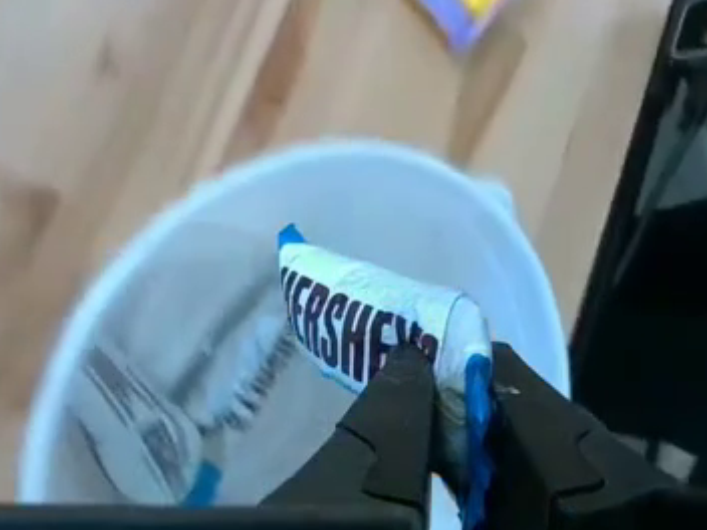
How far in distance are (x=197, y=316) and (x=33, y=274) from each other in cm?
5.6

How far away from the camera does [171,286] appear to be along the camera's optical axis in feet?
0.773

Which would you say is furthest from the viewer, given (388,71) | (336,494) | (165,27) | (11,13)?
(388,71)

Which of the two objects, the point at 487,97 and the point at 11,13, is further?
the point at 487,97

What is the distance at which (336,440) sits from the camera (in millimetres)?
71

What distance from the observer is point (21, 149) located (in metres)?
0.217

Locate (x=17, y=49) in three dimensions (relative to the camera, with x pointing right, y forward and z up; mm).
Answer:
(-108, 215, 70)

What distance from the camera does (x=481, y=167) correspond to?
12.78 inches

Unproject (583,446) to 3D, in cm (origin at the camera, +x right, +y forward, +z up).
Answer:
(2.5, 6.9, -2.0)

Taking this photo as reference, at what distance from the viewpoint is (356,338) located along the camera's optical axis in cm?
12.0

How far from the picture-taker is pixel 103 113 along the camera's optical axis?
0.230m

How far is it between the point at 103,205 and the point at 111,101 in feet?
0.120

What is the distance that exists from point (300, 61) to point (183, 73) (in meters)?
0.049

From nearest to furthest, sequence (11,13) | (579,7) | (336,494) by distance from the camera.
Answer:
(336,494) → (11,13) → (579,7)

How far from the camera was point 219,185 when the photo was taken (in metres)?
0.133

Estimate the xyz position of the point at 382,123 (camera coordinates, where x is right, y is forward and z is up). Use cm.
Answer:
(1.3, 29.2, 6.3)

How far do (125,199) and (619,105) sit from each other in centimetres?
29.0

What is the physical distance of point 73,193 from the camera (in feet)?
0.742

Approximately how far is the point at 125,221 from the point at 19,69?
5.9 cm

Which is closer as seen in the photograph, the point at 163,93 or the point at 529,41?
the point at 163,93

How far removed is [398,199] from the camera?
6.84 inches

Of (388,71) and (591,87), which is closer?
(388,71)
